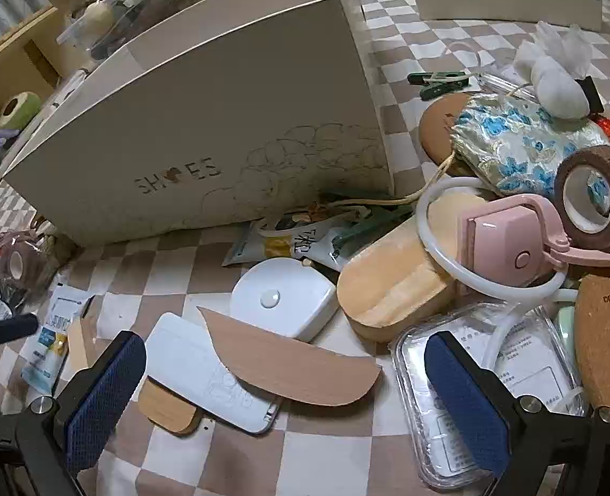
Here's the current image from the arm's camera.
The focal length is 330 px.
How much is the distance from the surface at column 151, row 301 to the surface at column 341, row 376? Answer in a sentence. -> The distance from the surface at column 151, row 301 to the surface at column 341, row 376 is 5.7 inches.
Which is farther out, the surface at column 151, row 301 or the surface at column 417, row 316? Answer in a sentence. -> Of the surface at column 151, row 301 and the surface at column 417, row 316, the one sitting further away is the surface at column 151, row 301.
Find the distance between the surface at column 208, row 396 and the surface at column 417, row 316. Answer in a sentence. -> The segment joining the surface at column 208, row 396 and the surface at column 417, row 316 has a length of 4.1 inches.
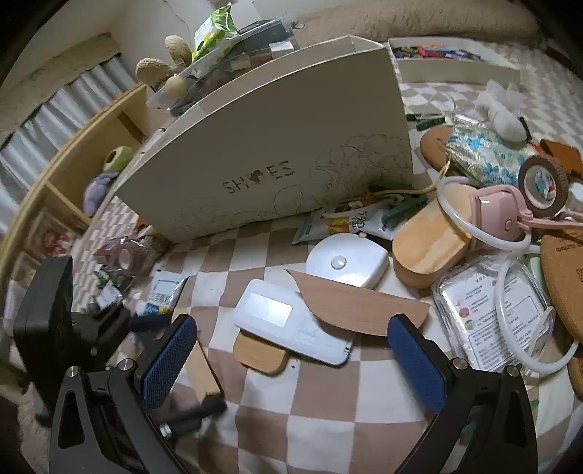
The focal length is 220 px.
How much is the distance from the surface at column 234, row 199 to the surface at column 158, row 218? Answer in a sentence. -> The distance from the surface at column 234, row 199 to the surface at column 158, row 218 is 4.6 inches.
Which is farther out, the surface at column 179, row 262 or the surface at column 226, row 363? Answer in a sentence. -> Of the surface at column 179, row 262 and the surface at column 226, row 363, the one sitting further away is the surface at column 179, row 262.
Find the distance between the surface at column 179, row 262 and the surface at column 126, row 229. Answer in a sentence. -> The segment joining the surface at column 179, row 262 and the surface at column 126, row 229 has a length of 11.3 inches.
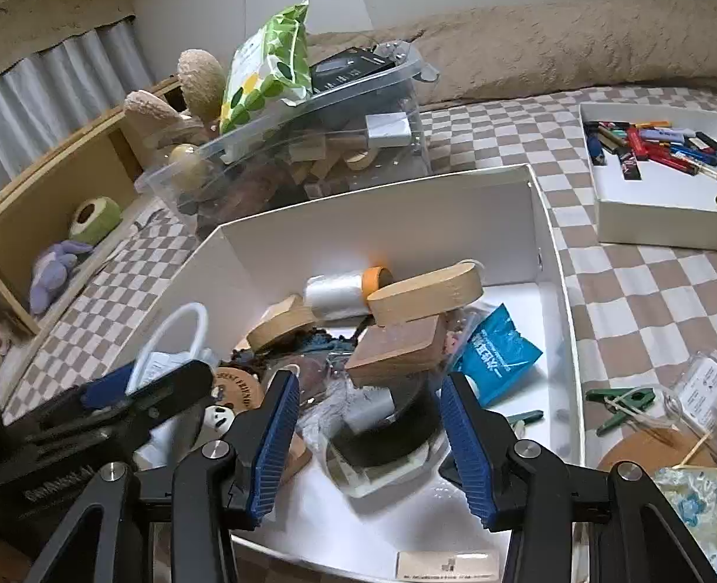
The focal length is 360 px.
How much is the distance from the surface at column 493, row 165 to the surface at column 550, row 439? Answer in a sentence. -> The distance from the surface at column 493, row 165 to the surface at column 550, row 439 is 15.7 inches.
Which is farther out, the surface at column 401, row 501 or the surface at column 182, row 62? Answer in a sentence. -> Of the surface at column 401, row 501 and the surface at column 182, row 62, the one sitting further away is the surface at column 182, row 62.
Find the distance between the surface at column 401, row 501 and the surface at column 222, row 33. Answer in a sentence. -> The segment joining the surface at column 401, row 501 and the surface at column 222, row 33 has a length of 54.6 inches.
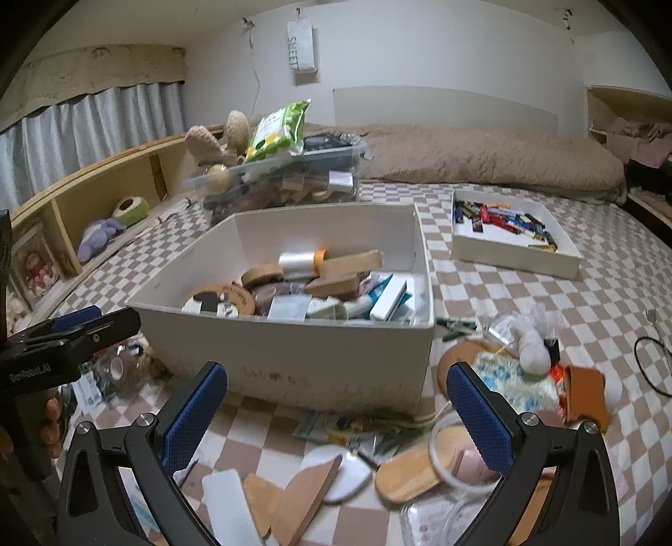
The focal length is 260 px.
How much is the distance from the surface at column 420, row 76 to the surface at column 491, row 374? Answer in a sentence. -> The distance from the surface at column 420, row 76 to the surface at column 491, row 374 is 49.0 inches.
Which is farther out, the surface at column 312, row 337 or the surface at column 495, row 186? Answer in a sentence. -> Of the surface at column 312, row 337 and the surface at column 495, row 186, the one sitting further away is the surface at column 495, row 186.
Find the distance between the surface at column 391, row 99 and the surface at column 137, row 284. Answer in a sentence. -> The segment joining the surface at column 391, row 99 and the surface at column 137, row 284 has a length of 47.2 inches.
